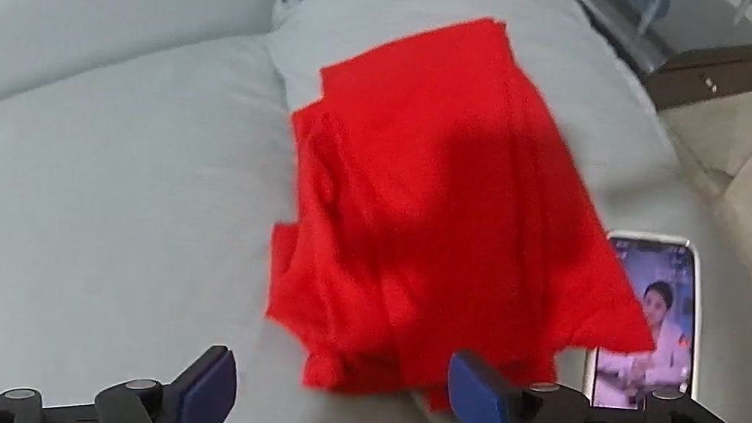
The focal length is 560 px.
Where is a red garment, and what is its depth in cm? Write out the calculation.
Position in the image: (449, 225)
Opposite edges: (271, 273), (579, 177)
Apparent size = √((579 - 271)² + (273 - 177)²) = 323 px
Physical size ≈ 23.5 cm
Depth = focal length · physical size / apparent size = 560 · 23.5 / 323 = 40.7 cm
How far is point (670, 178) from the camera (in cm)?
41.5
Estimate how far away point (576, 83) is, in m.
0.448
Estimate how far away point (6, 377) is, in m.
0.344
